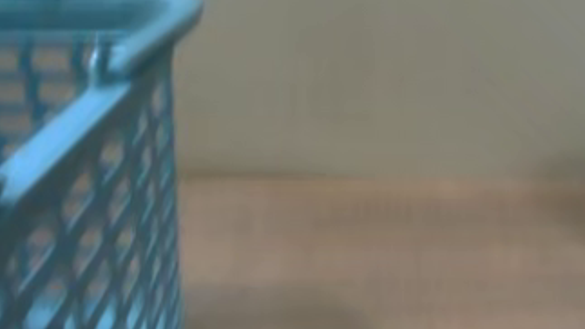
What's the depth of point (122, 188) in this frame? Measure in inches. 11.1
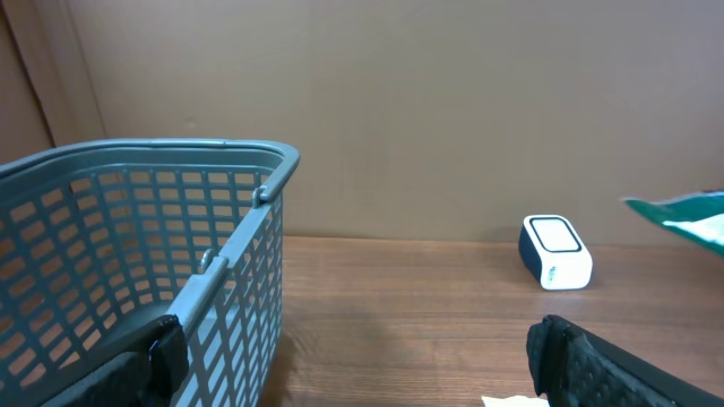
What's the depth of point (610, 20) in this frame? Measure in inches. 23.0
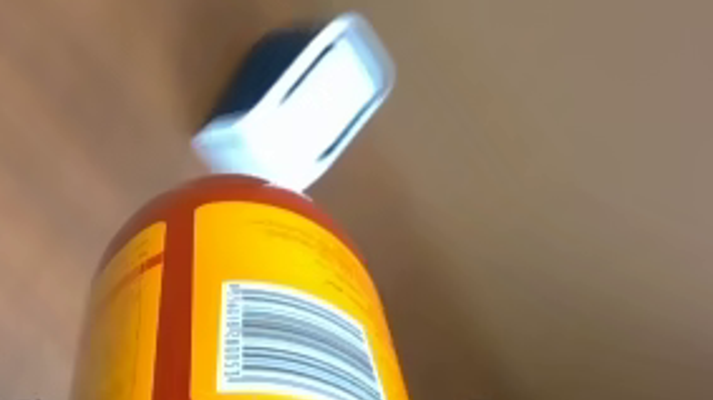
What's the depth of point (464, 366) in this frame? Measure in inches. 37.7
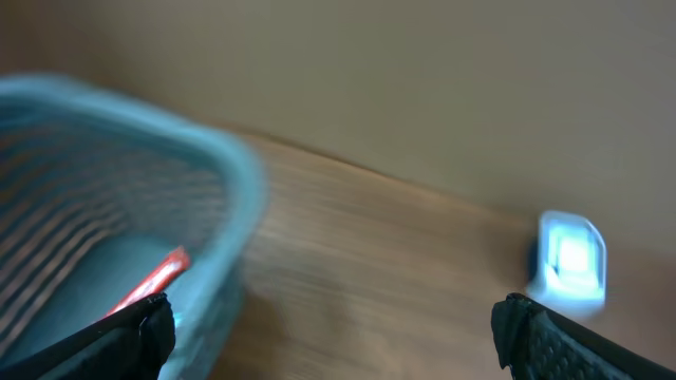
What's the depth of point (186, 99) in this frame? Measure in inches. 27.0
